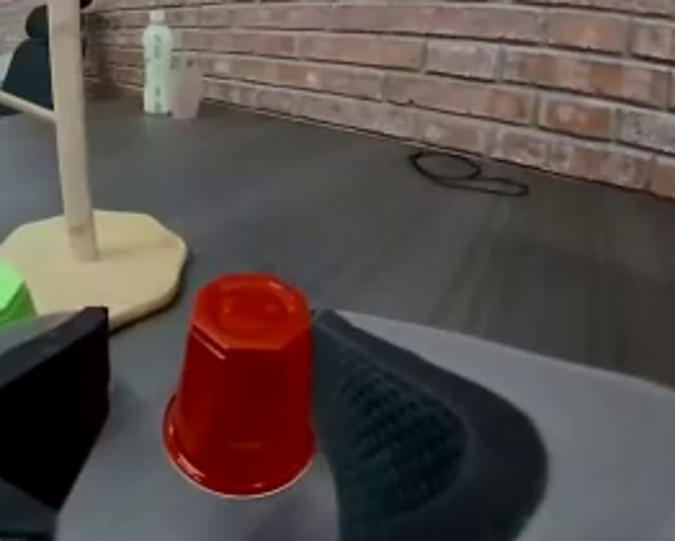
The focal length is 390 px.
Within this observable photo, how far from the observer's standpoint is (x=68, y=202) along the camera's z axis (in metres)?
0.227

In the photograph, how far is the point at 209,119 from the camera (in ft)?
2.287

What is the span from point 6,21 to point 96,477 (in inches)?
101.78

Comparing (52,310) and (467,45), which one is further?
(467,45)

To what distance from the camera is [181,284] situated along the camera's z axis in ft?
0.904

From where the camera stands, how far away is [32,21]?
33.80 inches

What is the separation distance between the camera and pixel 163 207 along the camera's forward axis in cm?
36.9

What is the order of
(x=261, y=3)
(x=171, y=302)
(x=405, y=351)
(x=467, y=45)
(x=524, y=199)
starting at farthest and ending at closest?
(x=261, y=3), (x=467, y=45), (x=524, y=199), (x=171, y=302), (x=405, y=351)

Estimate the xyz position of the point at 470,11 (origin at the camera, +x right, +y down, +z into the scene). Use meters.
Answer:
(0.231, -0.370, 0.526)

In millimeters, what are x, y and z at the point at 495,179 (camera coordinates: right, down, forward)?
(222, -113, 547)

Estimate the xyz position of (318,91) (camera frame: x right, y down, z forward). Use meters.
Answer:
(-0.024, -0.337, 0.704)

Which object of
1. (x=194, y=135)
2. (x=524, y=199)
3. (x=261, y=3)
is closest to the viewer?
(x=524, y=199)

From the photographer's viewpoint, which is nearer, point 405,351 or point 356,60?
point 405,351

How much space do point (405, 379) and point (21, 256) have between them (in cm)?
28.9

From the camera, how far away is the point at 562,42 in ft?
1.626

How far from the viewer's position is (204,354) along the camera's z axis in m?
0.143

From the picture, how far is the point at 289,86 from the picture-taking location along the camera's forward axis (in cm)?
72.6

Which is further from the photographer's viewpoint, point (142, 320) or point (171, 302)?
point (171, 302)

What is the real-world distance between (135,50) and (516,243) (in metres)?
1.098

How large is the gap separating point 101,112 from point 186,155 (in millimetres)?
372

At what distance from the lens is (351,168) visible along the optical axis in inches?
21.07

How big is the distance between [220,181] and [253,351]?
0.349 m

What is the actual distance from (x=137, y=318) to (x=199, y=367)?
11.8 centimetres
